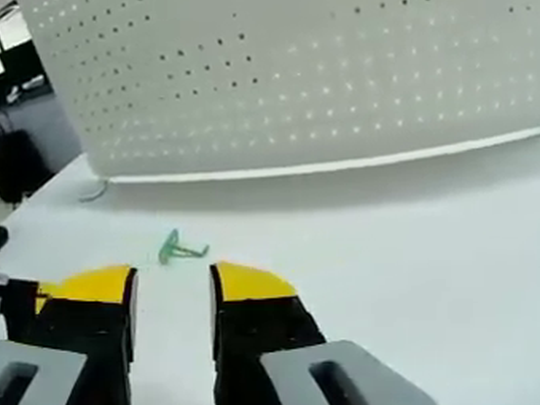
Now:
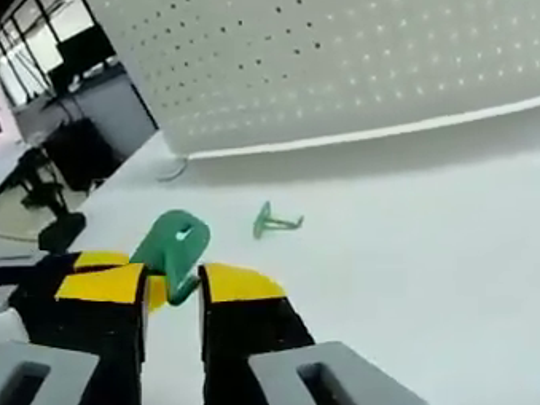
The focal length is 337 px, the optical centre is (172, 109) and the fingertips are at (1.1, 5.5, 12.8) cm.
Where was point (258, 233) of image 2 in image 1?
[165, 259]
